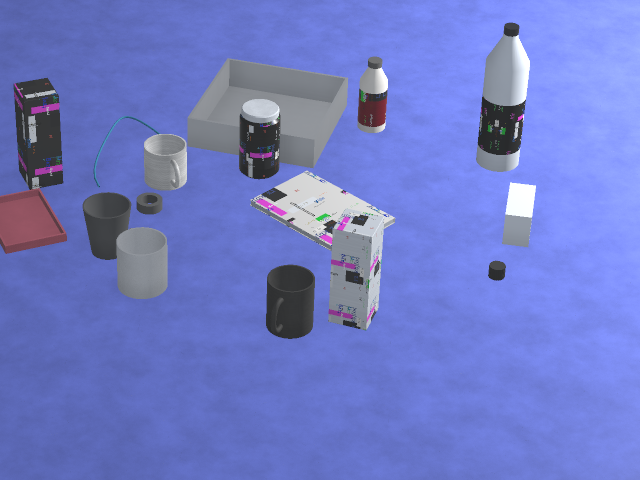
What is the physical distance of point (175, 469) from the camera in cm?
287.9

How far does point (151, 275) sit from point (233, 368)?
0.850ft

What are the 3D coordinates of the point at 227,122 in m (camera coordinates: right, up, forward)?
(-0.196, 0.249, 3.793)

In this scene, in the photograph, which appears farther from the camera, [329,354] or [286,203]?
[286,203]

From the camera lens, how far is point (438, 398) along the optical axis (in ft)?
10.021

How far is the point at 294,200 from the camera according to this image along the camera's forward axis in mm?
3533

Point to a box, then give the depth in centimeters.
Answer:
[38, 133], 348.9 centimeters

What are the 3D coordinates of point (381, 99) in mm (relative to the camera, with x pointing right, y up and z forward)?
(128, 293, 3745)

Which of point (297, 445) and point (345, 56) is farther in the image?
point (345, 56)

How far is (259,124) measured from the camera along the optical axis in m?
3.542

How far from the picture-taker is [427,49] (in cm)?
410.8

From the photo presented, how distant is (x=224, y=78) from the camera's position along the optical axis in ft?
12.721

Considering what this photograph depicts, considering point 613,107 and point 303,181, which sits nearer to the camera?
point 303,181

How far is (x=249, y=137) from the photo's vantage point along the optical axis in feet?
11.681

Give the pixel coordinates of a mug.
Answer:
[290, 301]

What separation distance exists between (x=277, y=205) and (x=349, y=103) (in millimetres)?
460

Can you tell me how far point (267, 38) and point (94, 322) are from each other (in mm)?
1144

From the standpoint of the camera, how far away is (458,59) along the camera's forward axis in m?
4.073

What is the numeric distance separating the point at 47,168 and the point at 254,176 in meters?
0.412
